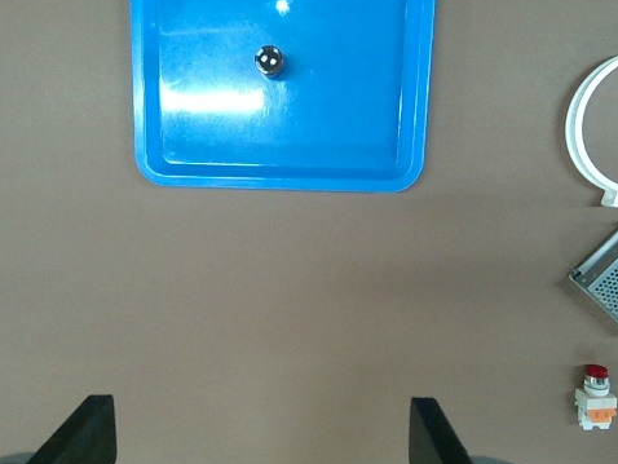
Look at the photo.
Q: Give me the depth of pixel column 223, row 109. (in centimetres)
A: 59.4
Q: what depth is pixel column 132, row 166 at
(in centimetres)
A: 60.6
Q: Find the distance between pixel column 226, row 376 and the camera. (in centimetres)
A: 66.0
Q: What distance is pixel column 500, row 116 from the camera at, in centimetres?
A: 59.7
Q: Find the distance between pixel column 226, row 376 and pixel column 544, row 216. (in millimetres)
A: 452
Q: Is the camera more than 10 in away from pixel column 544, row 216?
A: Yep
